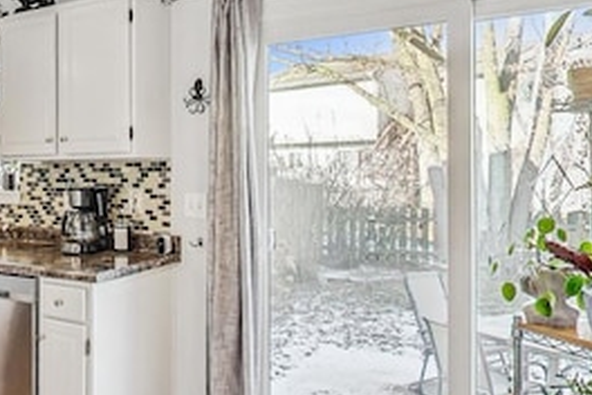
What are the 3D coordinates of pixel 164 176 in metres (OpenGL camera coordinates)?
(-0.68, 0.11, -3.14)

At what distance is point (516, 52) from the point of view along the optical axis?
257 centimetres

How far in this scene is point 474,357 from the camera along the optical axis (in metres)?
2.60

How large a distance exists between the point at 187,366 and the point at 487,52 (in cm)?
189

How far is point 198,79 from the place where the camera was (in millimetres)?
2989

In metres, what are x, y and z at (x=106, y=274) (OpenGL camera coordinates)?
(-0.81, -0.33, -2.54)

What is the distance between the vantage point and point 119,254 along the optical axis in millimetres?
3020

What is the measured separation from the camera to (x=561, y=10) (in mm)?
2481

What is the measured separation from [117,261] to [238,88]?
0.95m

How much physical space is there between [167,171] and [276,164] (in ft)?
1.92

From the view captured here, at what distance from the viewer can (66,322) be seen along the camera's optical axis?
253 centimetres

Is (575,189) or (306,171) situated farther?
(306,171)

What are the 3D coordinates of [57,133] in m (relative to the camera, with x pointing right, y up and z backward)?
(-1.21, 0.32, -3.02)

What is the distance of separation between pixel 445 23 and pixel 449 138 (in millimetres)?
440

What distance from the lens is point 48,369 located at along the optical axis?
2.58 m

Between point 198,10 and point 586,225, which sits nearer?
point 586,225

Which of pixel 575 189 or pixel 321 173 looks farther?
pixel 321 173

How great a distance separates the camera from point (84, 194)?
3.10 metres

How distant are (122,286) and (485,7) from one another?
1.81 m

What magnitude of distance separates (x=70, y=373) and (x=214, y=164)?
111cm

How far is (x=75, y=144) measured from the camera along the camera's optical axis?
2.97 metres
